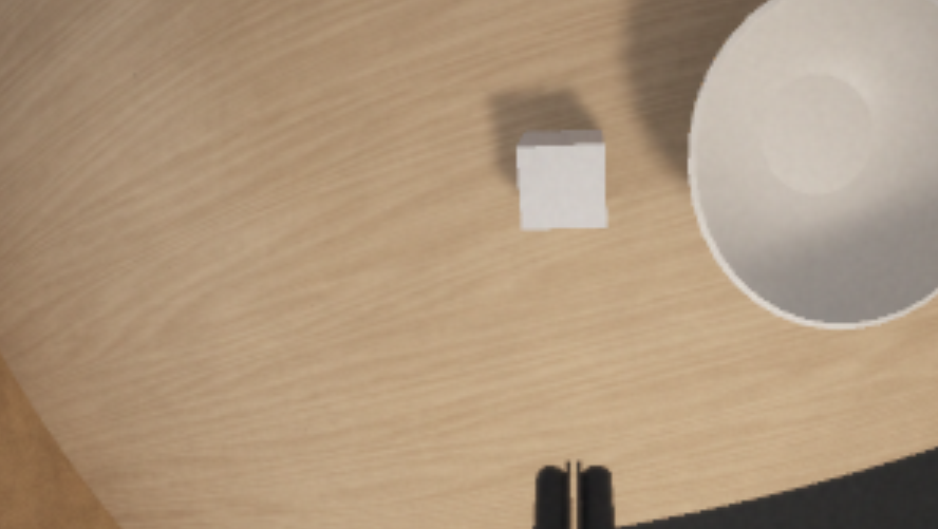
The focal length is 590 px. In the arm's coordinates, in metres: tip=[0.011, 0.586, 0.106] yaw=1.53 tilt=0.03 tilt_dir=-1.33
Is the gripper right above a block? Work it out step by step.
Block: at (562, 178)
Spot straight below the gripper: (581, 202)
Error right in the picture: about -0.008 m
Error up in the picture: about 0.012 m
Picture right, in the arm's axes = (cos(yaw), sin(yaw)) = (cos(1.53), sin(1.53)) = (0.041, 0.999)
Picture up, in the arm's axes = (-sin(yaw), cos(yaw)) = (-0.999, 0.041)
Move = error right * picture right + error up * picture up = -0.008 * (0.041, 0.999) + 0.012 * (-0.999, 0.041) = (-0.012, -0.008) m
Target = tip + move = (0.011, 0.586) + (-0.012, -0.008) = (-0.001, 0.578) m
Distance to move = sqrt((-0.012)^2 + (-0.008)^2) = 0.014 m
Lined up (within 0.02 m)? 0.014 < 0.02, so yes
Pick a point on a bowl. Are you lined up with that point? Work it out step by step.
Bowl: at (847, 150)
Spot straight below the gripper: (581, 202)
Error right in the picture: about 0.140 m
Error up in the picture: about 0.023 m
Picture right, in the arm's axes = (cos(yaw), sin(yaw)) = (cos(1.53), sin(1.53)) = (0.041, 0.999)
Picture up, in the arm's axes = (-sin(yaw), cos(yaw)) = (-0.999, 0.041)
Move = error right * picture right + error up * picture up = 0.140 * (0.041, 0.999) + 0.023 * (-0.999, 0.041) = (-0.017, 0.141) m
Target = tip + move = (0.011, 0.586) + (-0.017, 0.141) = (-0.006, 0.727) m
Distance to move = sqrt((-0.017)^2 + 0.141^2) = 0.142 m
Lined up (within 0.02 m)? 0.142 >= 0.02, so no
